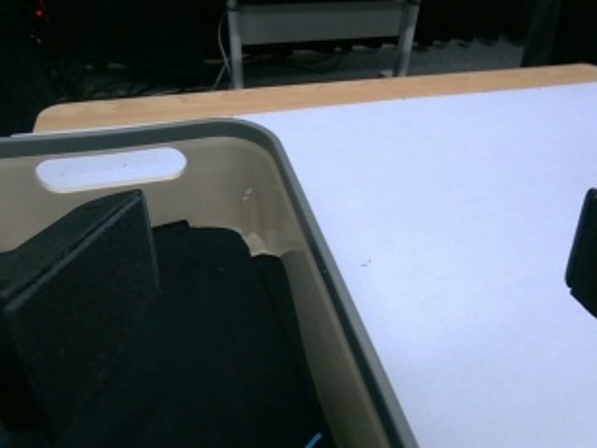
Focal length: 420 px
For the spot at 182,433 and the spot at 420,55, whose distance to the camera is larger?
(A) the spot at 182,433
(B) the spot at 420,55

B

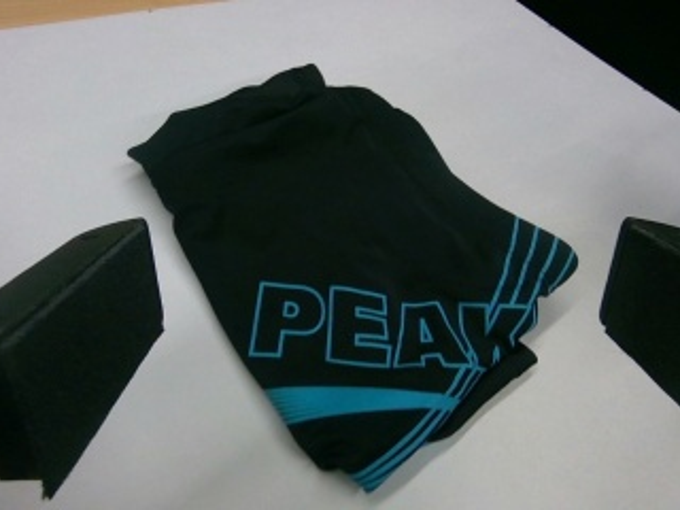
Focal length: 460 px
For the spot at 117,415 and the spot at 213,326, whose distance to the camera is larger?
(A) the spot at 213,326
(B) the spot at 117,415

A

